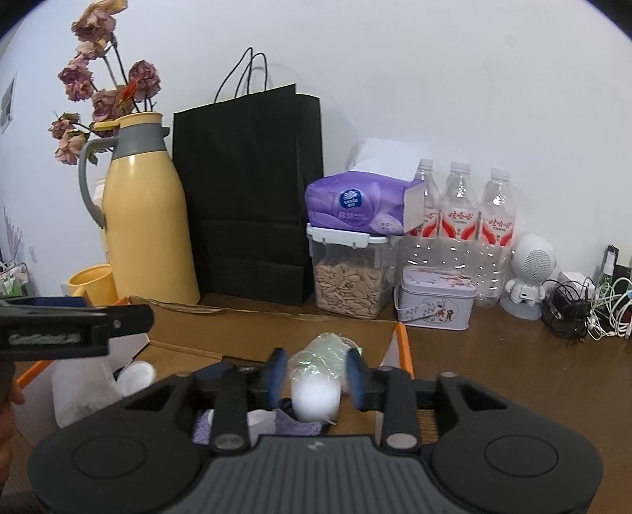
Say how much deeper point (247, 288) sits than point (498, 503).
around 44 centimetres
